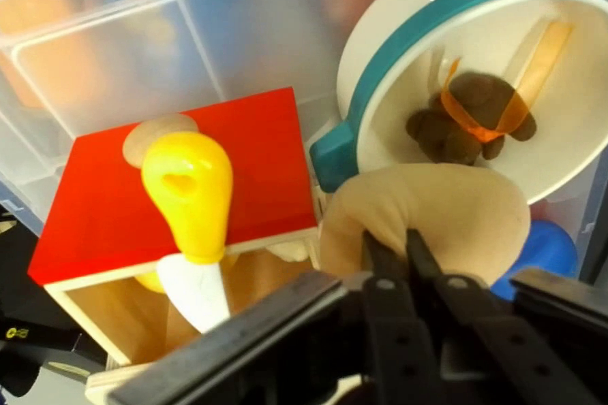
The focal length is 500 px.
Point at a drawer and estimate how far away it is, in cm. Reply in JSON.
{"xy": [263, 171], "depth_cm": 20.8}
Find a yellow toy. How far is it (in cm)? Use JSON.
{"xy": [191, 199], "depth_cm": 15.3}
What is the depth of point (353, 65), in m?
0.23
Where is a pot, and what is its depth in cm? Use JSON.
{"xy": [389, 70], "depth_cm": 19.1}
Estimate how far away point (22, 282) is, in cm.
43.9
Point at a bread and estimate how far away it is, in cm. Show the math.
Position in the image: (460, 206)
Opposite edges: (324, 216), (529, 228)
Apparent span = sqrt((529 - 324)**2 + (228 - 216)**2) = 205 px
Physical span ~ 7.2 cm
Depth = focal length * physical span / apparent span = 500 * 7.2 / 205 = 17.6 cm
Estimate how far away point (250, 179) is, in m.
0.21
